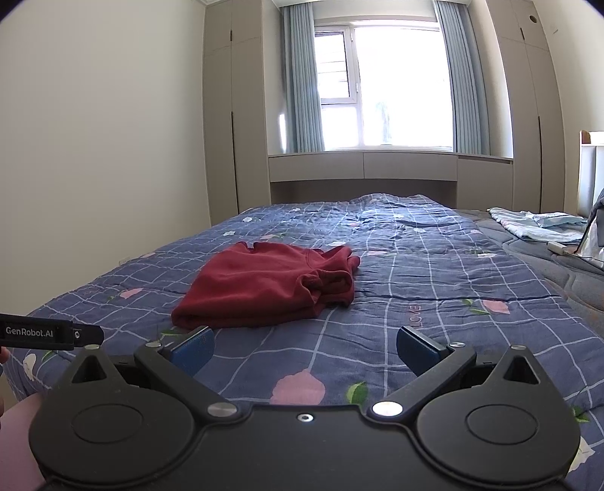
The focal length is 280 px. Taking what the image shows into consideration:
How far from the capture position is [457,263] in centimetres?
48.4

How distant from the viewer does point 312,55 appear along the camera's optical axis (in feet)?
6.574

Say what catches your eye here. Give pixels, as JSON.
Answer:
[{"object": "white charger", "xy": [558, 247]}, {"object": "window ledge", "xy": [377, 166]}]

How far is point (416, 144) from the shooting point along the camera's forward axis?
82.56 inches

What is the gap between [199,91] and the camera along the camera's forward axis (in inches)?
72.35

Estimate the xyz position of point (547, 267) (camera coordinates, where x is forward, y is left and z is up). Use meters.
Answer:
(0.502, -0.588, -0.019)

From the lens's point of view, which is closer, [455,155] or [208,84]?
[455,155]

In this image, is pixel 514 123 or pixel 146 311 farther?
pixel 514 123

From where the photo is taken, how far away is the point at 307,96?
2.122 meters

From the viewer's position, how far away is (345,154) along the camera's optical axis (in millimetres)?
1840

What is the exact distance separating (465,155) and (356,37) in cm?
154.6

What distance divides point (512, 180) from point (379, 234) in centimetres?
163.0

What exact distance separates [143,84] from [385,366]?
6.243ft

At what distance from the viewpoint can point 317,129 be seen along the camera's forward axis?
7.204 feet

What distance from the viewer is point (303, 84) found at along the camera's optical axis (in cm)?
209.6

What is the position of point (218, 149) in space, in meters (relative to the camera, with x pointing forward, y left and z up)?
(2.008, 0.686, 0.854)

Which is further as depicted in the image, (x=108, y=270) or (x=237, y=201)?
(x=237, y=201)

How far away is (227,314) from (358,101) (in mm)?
2392
